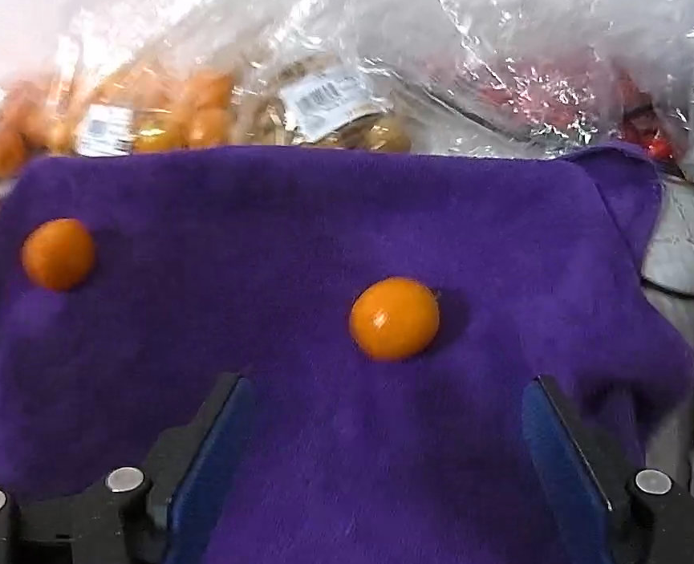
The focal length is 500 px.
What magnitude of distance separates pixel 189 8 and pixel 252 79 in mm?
80

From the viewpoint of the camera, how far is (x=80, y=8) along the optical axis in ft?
0.957

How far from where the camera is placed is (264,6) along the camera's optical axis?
0.925 ft

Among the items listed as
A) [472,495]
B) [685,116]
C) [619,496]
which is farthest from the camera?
[685,116]

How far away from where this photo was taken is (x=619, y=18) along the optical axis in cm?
17.6

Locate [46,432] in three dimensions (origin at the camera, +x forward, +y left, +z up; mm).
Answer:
(194, 142, -71)

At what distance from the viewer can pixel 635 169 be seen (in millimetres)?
201

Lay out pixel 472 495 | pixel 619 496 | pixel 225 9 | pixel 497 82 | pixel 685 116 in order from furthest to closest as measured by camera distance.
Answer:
pixel 225 9, pixel 497 82, pixel 685 116, pixel 472 495, pixel 619 496

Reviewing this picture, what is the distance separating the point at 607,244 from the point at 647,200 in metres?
0.052

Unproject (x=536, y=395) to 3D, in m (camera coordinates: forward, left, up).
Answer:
(0.101, -0.041, -0.025)

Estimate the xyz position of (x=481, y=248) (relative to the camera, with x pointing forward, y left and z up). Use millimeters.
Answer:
(216, -60, 15)

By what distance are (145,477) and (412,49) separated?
0.794 feet

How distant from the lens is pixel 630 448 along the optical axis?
0.130 metres

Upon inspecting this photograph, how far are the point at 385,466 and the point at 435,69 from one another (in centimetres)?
19.8

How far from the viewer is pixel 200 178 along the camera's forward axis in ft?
0.809

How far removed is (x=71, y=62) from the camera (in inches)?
12.09

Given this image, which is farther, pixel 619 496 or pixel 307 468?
pixel 307 468

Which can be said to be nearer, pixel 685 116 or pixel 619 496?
pixel 619 496

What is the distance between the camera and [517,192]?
209 millimetres

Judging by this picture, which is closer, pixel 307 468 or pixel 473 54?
pixel 307 468

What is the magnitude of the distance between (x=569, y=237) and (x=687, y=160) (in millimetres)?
83

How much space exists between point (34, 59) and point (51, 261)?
0.283m

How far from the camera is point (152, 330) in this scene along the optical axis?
22.1 centimetres
